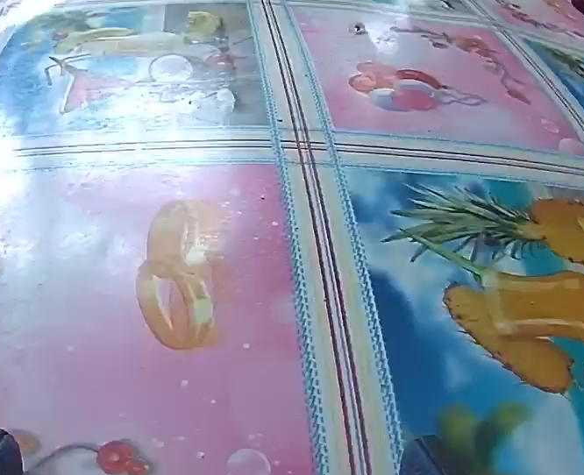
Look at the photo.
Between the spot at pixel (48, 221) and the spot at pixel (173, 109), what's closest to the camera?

The spot at pixel (48, 221)

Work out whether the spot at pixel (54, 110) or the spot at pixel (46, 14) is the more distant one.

The spot at pixel (46, 14)

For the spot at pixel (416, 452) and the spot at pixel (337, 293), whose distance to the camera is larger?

The spot at pixel (337, 293)

